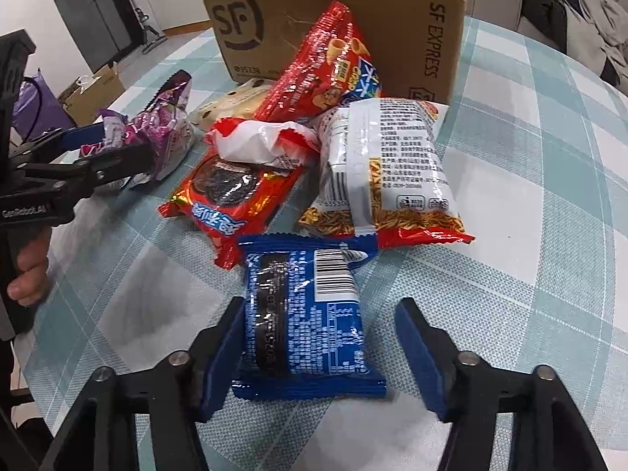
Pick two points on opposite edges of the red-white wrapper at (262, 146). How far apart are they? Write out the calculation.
Real size ≈ 2.1 cm
Edge pixels: (261, 165), (264, 121)
Size in the image = sqrt((264 - 261)^2 + (165 - 121)^2) = 44 px
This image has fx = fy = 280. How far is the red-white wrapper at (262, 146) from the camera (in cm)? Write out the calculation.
Distance = focal length * real size / size in the image = 280 * 2.1 / 44 = 13.4 cm
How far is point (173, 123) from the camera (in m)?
0.150
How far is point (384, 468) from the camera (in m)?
0.090
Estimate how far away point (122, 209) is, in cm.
18.4
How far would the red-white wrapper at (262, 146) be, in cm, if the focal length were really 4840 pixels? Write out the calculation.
Distance = focal length * real size / size in the image = 4840 * 2.1 / 44 = 231.0 cm
